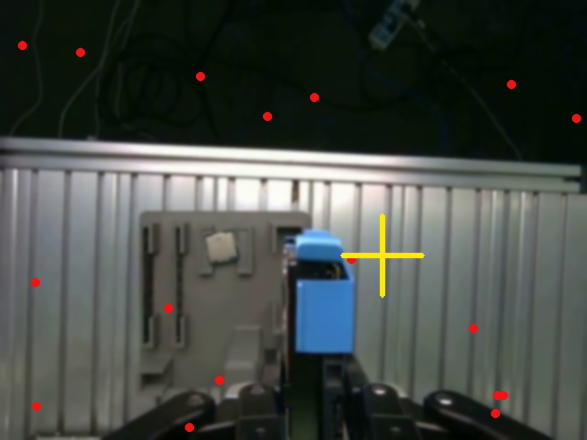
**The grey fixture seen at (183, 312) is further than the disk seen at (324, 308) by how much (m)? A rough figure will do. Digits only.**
0.31

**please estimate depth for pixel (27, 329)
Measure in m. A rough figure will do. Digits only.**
0.44

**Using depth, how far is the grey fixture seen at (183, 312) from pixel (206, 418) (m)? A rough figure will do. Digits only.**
0.36

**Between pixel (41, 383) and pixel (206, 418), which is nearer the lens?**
pixel (206, 418)

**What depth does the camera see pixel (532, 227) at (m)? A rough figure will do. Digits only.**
0.47

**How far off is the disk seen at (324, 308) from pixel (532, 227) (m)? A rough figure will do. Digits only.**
0.46

